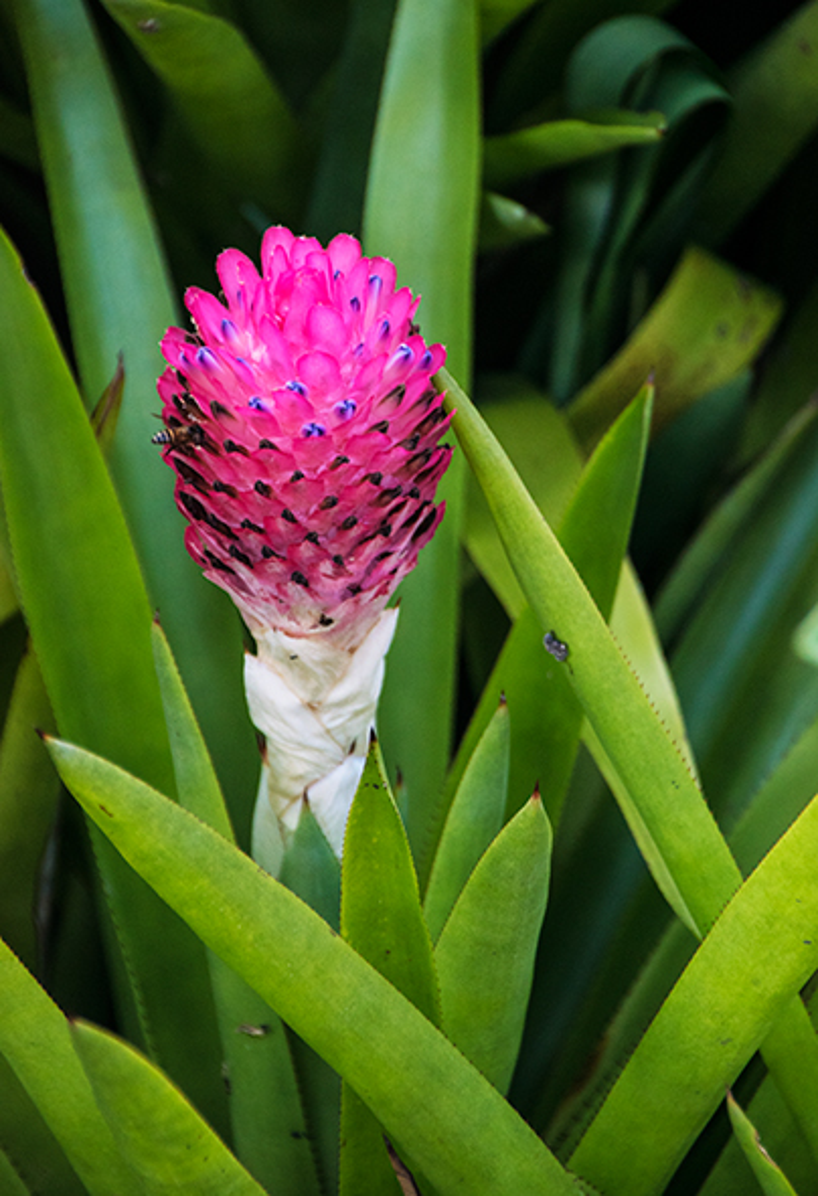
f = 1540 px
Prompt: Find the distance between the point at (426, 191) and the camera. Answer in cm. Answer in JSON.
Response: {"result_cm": 69.8}

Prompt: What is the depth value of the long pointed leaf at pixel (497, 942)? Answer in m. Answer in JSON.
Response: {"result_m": 0.499}

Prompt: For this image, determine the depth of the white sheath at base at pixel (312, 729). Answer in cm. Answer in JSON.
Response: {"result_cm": 52.1}

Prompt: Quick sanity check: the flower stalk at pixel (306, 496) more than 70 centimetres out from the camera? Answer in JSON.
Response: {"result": false}

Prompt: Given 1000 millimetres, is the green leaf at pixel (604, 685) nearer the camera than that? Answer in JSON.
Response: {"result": true}

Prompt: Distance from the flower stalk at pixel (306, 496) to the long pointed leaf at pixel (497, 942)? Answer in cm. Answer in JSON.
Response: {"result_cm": 15.8}

